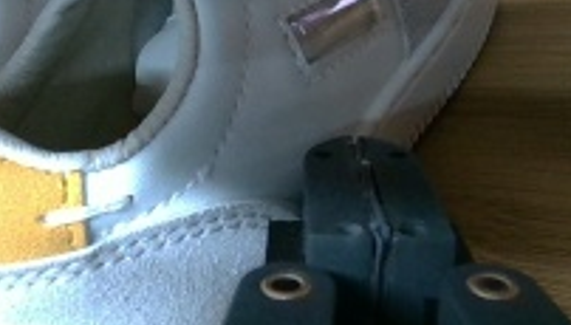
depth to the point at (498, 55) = 143 mm.
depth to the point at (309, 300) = 67 mm.
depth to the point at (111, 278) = 96 mm.
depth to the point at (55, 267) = 95 mm.
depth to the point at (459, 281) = 70 mm.
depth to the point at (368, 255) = 75 mm.
